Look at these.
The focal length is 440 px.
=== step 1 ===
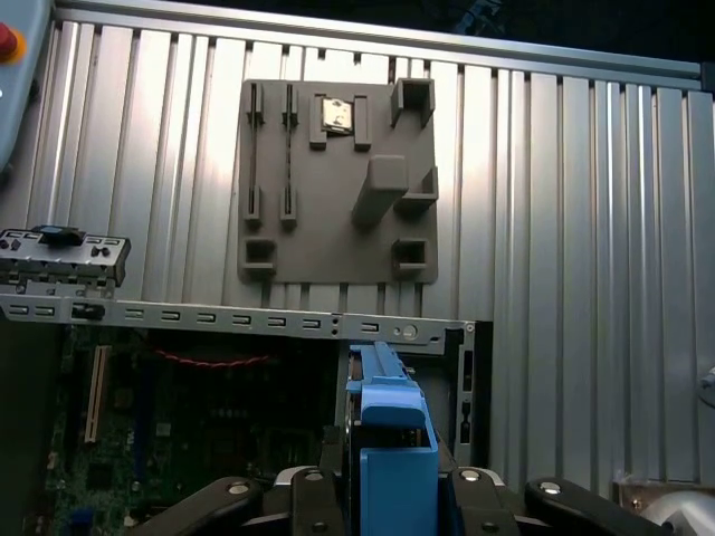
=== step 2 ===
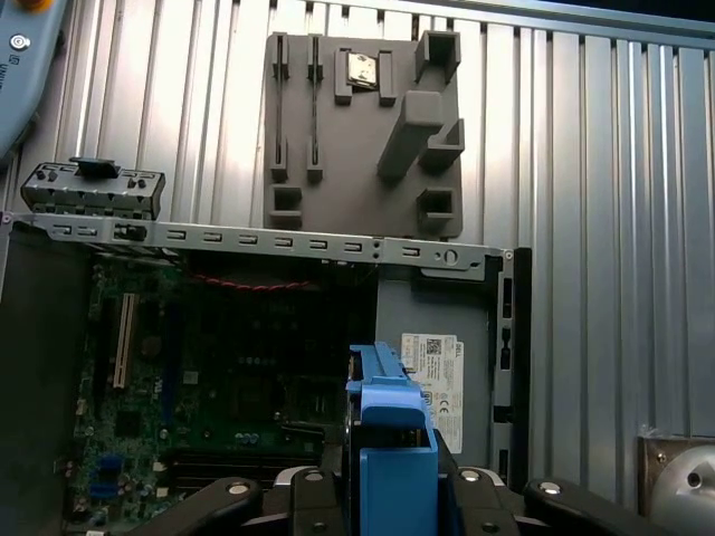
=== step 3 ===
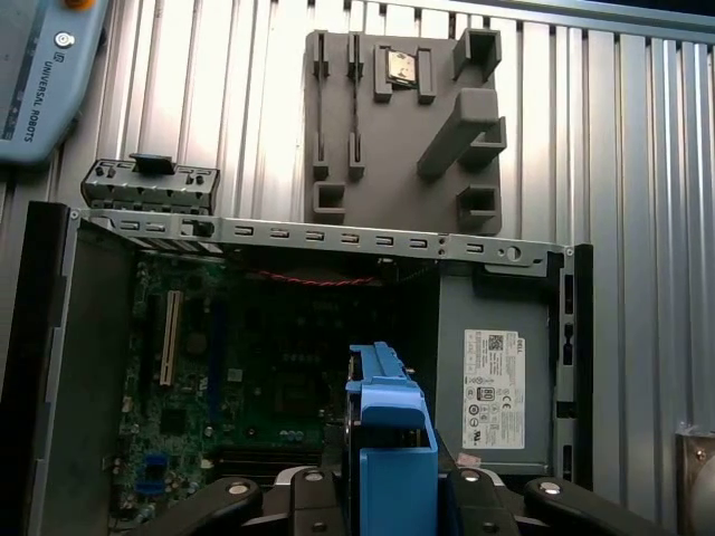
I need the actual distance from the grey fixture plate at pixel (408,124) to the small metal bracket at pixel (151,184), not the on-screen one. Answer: About 272 mm apart.
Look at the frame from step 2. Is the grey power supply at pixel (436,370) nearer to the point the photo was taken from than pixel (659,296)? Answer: yes
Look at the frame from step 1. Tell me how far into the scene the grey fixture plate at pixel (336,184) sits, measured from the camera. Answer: It's 466 mm away.
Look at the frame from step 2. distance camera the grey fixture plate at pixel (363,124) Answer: The depth is 468 mm.
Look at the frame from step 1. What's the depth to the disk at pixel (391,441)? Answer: 120 mm from the camera.
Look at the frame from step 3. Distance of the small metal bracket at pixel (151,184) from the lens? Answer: That's 310 mm.
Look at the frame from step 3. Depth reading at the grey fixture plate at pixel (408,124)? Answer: Estimated at 468 mm.
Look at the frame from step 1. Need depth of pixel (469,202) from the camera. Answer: It's roughly 490 mm from the lens.
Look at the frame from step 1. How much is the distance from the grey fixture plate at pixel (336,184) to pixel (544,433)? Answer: The distance is about 345 mm.
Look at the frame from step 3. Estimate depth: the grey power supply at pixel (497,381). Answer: Depth: 294 mm.
